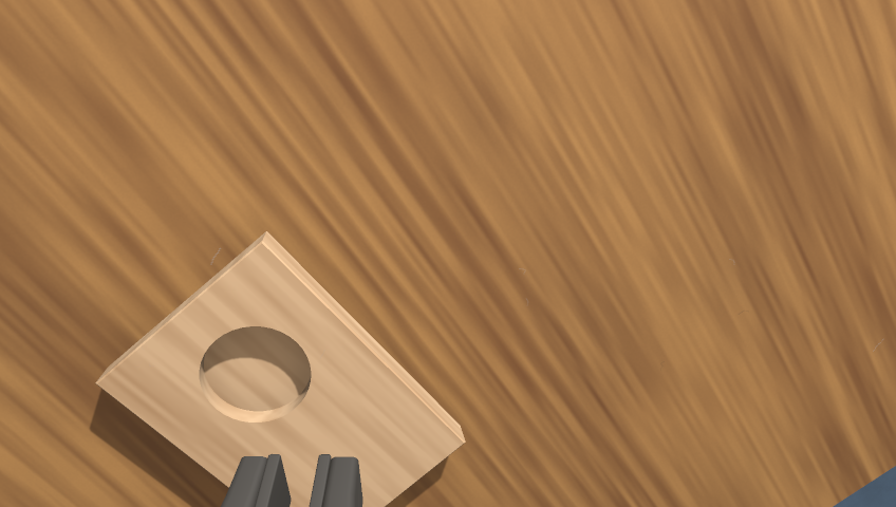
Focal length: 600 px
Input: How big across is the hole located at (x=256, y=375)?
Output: Around 3.5cm
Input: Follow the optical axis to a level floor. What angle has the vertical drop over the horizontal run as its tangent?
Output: Around 70 deg
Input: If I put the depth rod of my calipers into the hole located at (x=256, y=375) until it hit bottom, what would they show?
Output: Around 0.7cm
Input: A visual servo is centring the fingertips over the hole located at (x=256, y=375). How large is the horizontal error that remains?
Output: Around 3.0cm
